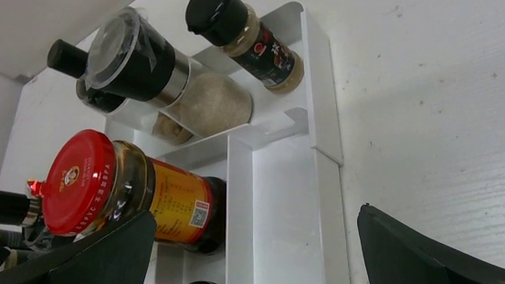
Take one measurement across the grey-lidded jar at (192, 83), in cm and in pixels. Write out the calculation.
True size ≈ 13.7 cm
Edge pixels: (94, 40), (251, 109)
Size in pixels = sqrt((251 - 94)^2 + (109 - 40)^2) = 171 px
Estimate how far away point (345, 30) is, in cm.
30.3
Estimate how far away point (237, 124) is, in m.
0.328
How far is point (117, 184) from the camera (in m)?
0.204
